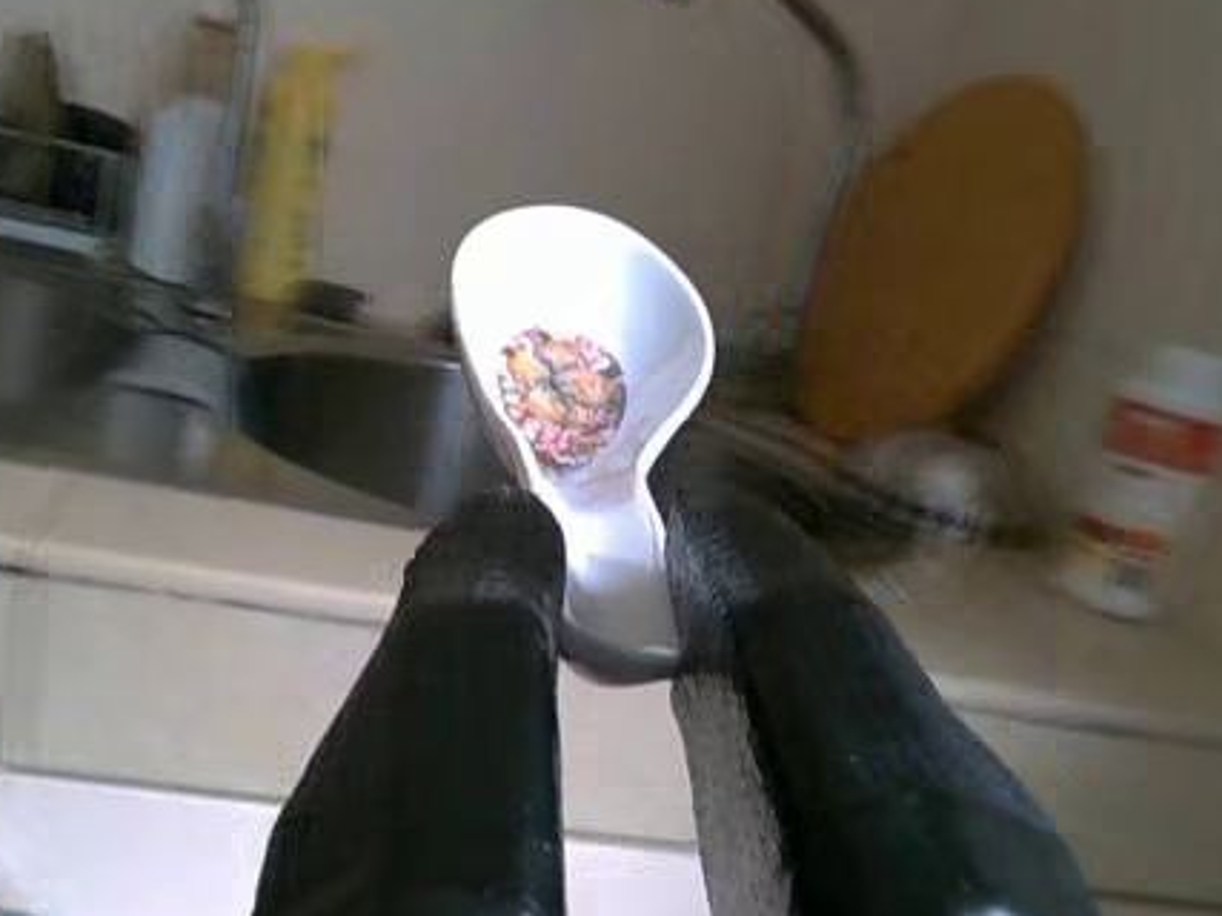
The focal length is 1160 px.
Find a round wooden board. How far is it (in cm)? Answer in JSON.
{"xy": [954, 236], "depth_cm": 80.4}
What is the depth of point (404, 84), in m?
0.879
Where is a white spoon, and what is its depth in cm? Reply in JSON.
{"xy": [548, 267], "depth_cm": 15.1}
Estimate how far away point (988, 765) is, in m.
0.068
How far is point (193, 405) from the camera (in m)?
0.588
